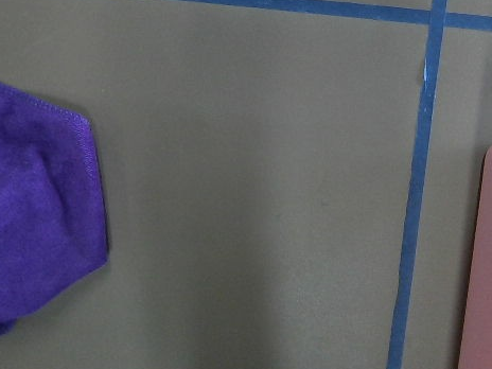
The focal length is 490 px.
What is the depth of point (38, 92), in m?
0.36
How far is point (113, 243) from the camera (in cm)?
36.2
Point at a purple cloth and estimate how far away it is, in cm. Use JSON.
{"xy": [14, 211], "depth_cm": 32.5}
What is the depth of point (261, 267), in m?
0.35
